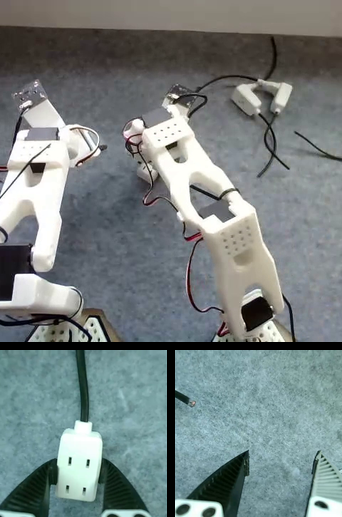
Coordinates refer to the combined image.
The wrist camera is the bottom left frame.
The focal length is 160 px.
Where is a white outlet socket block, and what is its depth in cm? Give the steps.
Position in the image: (80, 451)
Opposite edges: (73, 499), (85, 422)
Size in the image = √((85 - 73)² + (499 - 422)²) = 78 px
Physical size ≈ 5.6 cm
Depth = focal length × physical size / size in the image = 160 × 5.6 / 78 = 11.5 cm
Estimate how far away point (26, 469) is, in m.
0.14
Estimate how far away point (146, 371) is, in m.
0.10
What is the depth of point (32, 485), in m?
0.09
